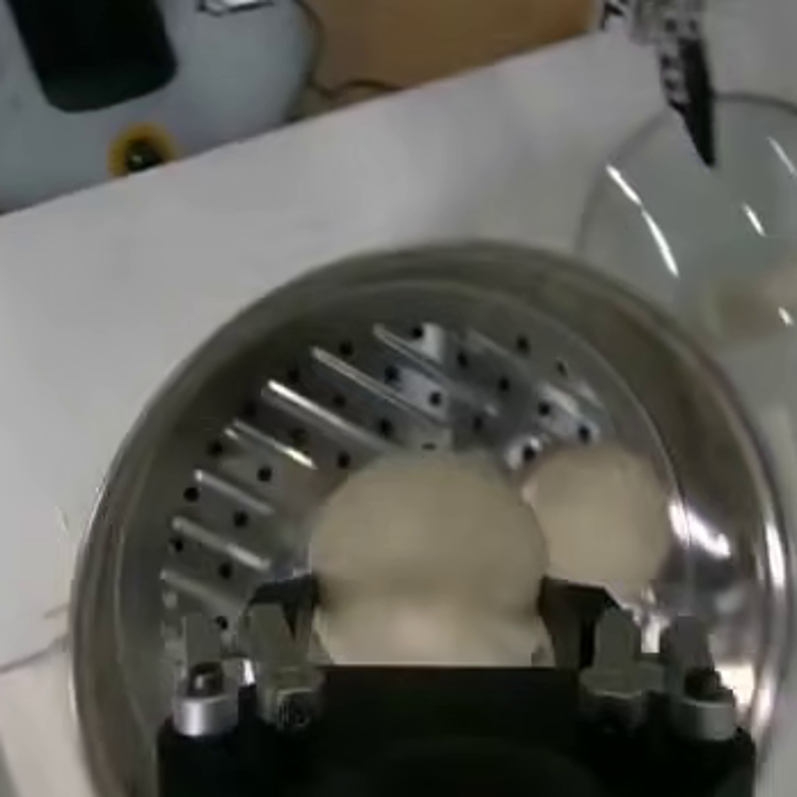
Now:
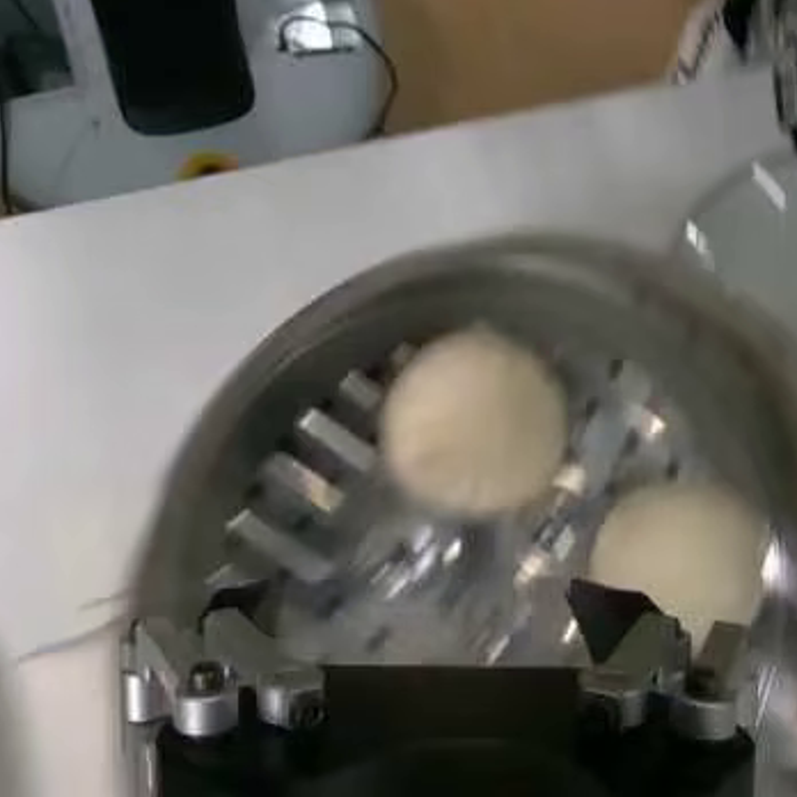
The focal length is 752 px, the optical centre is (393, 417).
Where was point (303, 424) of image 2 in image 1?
[229, 433]
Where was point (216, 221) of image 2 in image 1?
[141, 222]
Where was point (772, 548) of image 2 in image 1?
[675, 499]
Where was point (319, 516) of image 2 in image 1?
[254, 511]
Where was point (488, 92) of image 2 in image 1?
[419, 31]
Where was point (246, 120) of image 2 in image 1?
[172, 86]
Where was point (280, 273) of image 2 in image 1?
[209, 268]
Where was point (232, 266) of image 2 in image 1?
[161, 266]
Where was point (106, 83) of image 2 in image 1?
[22, 60]
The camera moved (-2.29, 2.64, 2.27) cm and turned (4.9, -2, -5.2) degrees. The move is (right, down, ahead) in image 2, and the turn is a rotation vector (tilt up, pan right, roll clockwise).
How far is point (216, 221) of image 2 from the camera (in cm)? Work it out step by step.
Same point in image 1: (141, 222)
Lens distortion: small
With the camera's turn undone = (141, 222) rotated by (-4.9, 2, 5.2) degrees = (190, 271)
Disparity in y = 271 - 221 = 50 px
Pixels from centre = 271 - 417 = -146 px
Depth = (focal length * move down - pixels from centre * move ahead) / disparity = (752 * 2.64 - (-146) * 2.27) / 50 = (1985.28 - (-331.42)) / 50 = 2316.7 / 50 = 46.3 cm
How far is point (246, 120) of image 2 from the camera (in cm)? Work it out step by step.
Same point in image 1: (172, 86)
Lens distortion: small
With the camera's turn undone = (172, 86) rotated by (-4.9, 2, 5.2) degrees = (234, 146)
Disparity in y = 146 - 120 = 26 px
Pixels from centre = 146 - 417 = -271 px
Depth = (focal length * move down - pixels from centre * move ahead) / disparity = (752 * 2.64 - (-271) * 2.27) / 26 = (1985.28 - (-615.17)) / 26 = 2600.45 / 26 = 100.0 cm
